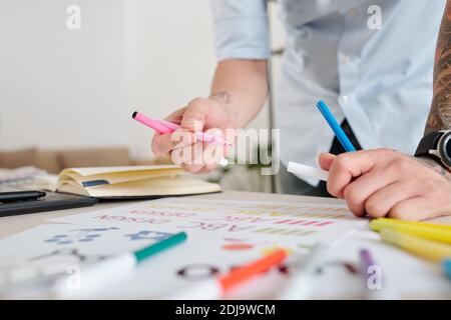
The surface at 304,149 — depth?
1357 millimeters

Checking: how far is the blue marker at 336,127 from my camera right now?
885 millimeters

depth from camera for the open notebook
1139 millimeters

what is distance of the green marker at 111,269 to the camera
622 millimeters

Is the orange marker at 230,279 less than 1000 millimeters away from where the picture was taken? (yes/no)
Yes

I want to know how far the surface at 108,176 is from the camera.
1101 millimeters

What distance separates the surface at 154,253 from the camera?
667 millimeters

